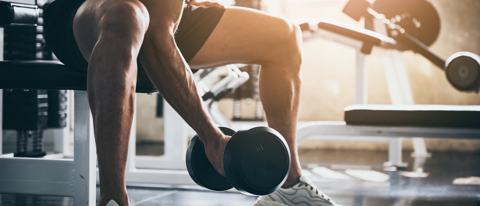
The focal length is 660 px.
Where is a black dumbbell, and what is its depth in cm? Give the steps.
Location: (243, 162)
Endpoints: (187, 167), (290, 158)
Size in pixels = sqrt((290 - 187)^2 + (167 - 158)^2) = 103 px
Real size ≈ 25.0 cm
Distance from the camera = focal length * real size / size in pixels = 660 * 25.0 / 103 = 160.2 cm
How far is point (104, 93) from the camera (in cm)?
143.2
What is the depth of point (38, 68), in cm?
180.2
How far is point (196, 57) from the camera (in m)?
1.849
